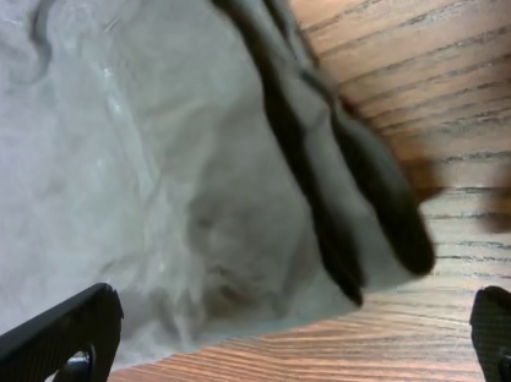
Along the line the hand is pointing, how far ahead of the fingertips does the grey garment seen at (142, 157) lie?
6.3 centimeters
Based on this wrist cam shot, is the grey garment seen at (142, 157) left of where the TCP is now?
Yes
